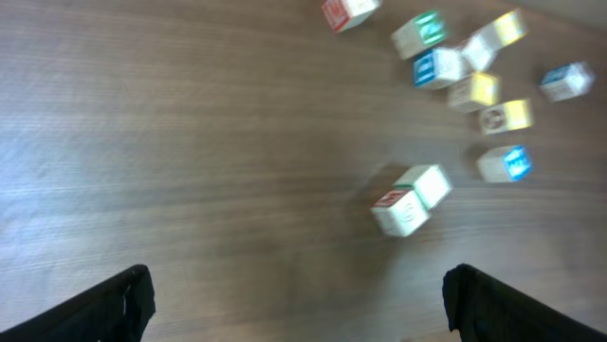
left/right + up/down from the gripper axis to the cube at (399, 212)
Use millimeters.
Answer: right by 81 mm, down by 72 mm
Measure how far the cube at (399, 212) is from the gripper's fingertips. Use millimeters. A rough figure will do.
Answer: 183 mm
